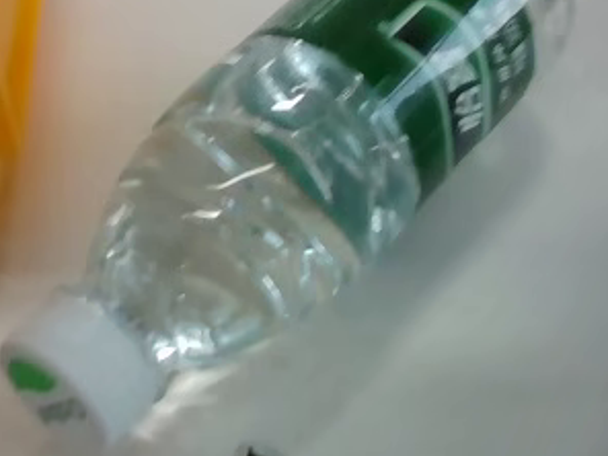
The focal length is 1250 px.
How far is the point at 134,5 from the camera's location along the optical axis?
0.394m

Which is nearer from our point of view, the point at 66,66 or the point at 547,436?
the point at 547,436

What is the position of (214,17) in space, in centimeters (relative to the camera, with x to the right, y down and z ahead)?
(-2.8, -6.4, 39.0)

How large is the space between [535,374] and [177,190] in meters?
0.097

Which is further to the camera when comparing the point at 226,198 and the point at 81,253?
the point at 81,253

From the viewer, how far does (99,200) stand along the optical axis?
0.338m

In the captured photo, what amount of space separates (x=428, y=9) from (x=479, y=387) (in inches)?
3.51

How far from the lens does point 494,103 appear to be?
0.315m

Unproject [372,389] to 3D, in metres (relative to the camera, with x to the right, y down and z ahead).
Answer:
(0.016, 0.038, 0.297)

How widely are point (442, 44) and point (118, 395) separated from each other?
114mm

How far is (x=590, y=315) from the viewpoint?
312 mm

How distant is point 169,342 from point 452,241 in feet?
0.315

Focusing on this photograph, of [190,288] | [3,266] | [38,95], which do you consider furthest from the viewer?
[38,95]

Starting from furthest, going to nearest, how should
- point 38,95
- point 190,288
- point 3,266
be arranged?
point 38,95 → point 3,266 → point 190,288

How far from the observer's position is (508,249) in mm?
327

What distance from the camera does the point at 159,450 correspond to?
28.4cm

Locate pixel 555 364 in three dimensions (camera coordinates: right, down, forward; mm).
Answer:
(60, 33, 302)

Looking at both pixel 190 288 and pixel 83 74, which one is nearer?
pixel 190 288

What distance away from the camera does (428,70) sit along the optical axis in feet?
0.971

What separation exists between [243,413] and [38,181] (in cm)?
9.6

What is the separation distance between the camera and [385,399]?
29.5cm

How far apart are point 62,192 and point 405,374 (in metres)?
0.109

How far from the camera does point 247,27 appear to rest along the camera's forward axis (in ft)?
1.268
